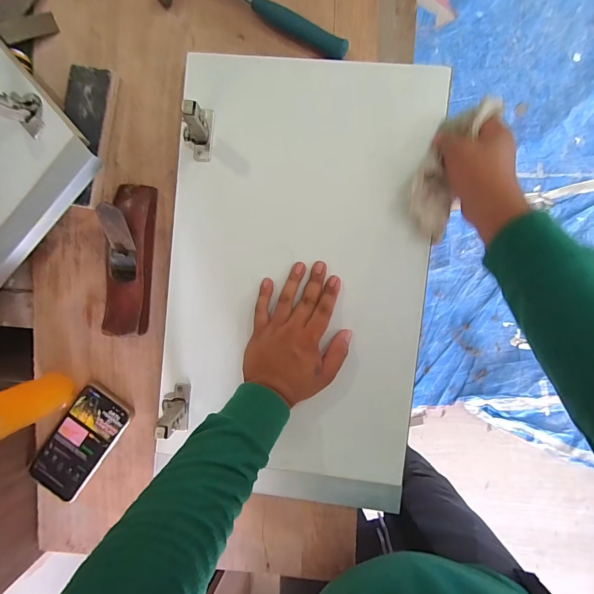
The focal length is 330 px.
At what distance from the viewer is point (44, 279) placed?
0.451 m

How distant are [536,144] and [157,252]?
124.5cm

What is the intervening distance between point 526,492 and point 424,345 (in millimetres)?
540

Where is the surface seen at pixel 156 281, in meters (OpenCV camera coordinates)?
(-0.187, -0.020, 0.442)

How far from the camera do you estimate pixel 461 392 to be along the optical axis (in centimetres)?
113.1

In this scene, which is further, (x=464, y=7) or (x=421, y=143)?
(x=464, y=7)

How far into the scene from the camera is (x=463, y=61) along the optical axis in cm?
111.1

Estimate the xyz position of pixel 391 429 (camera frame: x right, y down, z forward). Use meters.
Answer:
(0.117, 0.164, 0.412)

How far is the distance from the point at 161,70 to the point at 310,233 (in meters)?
0.293

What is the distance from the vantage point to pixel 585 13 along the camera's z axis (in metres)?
1.066

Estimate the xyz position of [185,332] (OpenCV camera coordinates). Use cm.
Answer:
(-14.2, 4.5, 42.1)

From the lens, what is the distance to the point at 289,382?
36.5 cm

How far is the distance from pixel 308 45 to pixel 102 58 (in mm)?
273

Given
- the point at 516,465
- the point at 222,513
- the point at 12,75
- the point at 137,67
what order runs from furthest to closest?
1. the point at 516,465
2. the point at 137,67
3. the point at 12,75
4. the point at 222,513

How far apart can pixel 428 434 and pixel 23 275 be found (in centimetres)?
120.0

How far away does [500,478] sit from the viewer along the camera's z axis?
1.096 m

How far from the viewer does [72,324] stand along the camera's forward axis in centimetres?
45.7

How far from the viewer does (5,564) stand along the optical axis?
0.424m

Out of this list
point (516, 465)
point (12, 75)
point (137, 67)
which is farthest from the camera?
point (516, 465)

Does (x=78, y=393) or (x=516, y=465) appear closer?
(x=78, y=393)

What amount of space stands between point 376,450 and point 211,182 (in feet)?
1.278

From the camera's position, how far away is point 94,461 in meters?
0.451

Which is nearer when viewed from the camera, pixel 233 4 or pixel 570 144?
pixel 233 4
